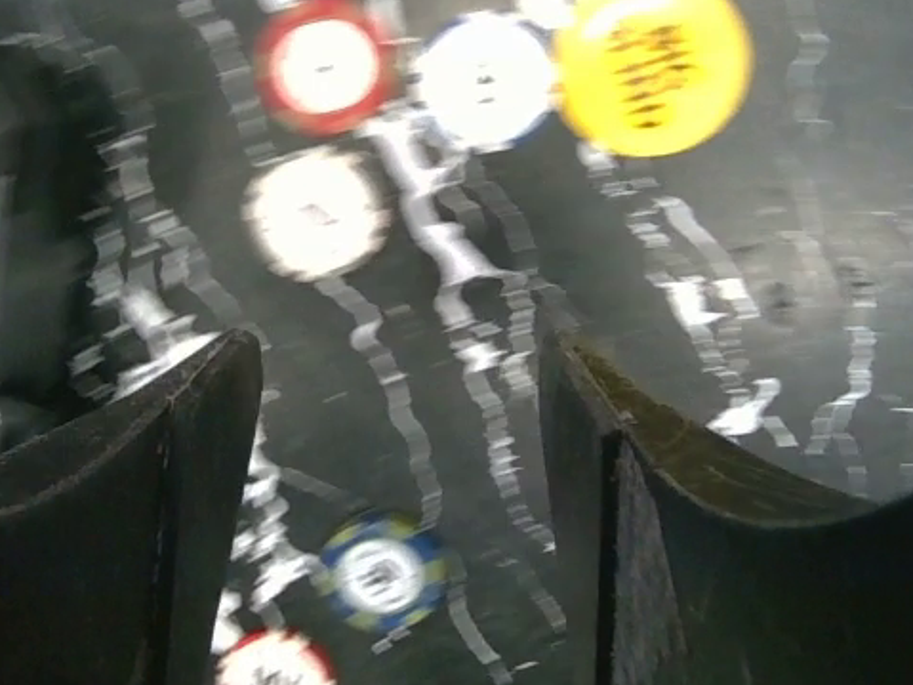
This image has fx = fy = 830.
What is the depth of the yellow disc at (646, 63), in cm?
22.9
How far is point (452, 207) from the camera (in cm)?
24.8
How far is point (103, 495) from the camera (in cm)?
8.0
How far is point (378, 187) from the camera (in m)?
0.248
